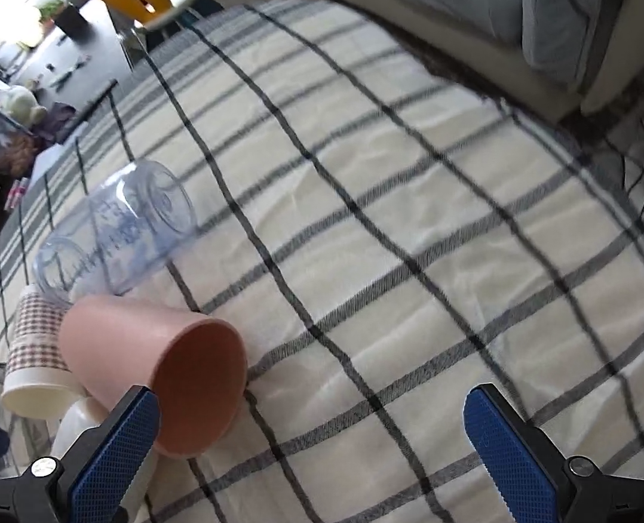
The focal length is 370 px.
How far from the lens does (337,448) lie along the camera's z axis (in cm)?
16.9

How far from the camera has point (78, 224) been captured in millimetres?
194

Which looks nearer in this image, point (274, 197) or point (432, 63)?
point (274, 197)

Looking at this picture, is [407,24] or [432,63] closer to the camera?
[407,24]

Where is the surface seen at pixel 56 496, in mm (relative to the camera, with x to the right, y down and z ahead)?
(-57, 49, 51)

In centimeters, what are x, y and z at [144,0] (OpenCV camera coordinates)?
(-56.1, -86.0, 87.0)

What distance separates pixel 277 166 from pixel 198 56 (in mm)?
187

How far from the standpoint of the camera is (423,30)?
0.649 metres

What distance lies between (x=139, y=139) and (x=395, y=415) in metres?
0.305

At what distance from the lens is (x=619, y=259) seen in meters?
0.154

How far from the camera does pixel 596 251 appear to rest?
160mm

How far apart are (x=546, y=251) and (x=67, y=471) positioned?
8.47 inches

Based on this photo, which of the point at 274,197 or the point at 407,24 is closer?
the point at 274,197

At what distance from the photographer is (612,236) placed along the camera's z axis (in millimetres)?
159

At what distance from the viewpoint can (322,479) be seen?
0.165 meters

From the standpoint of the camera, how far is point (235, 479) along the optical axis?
0.177 meters

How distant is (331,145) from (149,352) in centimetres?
16.3

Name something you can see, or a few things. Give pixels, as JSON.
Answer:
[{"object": "clear cup", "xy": [116, 243]}, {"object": "pink cup", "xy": [163, 369]}]
